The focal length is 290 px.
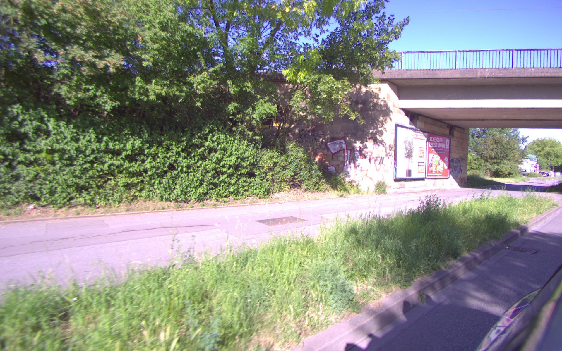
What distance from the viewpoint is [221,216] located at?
7245 mm

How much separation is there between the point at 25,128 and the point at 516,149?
217 ft

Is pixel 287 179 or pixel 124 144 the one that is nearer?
pixel 124 144

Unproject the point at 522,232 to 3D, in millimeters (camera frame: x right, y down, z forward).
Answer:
(5960, 1416, 7049)

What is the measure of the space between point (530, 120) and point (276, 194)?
18938 millimetres

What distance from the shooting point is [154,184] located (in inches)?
321

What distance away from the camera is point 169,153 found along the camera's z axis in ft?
26.5

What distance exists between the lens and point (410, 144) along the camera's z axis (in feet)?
52.0

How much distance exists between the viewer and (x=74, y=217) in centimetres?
646

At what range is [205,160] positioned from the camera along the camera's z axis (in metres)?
9.21

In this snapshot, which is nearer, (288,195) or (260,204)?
(260,204)

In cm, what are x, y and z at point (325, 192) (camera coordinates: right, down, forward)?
(209, 82, 1254)

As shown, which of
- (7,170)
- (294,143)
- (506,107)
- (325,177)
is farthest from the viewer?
(506,107)

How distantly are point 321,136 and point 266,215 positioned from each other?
321 inches

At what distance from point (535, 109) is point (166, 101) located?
60.2 feet

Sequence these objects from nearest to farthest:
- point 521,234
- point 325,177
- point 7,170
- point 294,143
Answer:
1. point 7,170
2. point 521,234
3. point 294,143
4. point 325,177

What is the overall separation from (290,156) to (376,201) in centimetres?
374

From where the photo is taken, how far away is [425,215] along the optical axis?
6381mm

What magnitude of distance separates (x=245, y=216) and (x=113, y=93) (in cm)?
423

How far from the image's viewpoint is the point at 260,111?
9273 millimetres

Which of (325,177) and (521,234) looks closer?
(521,234)

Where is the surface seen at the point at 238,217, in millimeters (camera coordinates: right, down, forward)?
(-950, 1068, 7138)

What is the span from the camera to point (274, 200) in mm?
10077
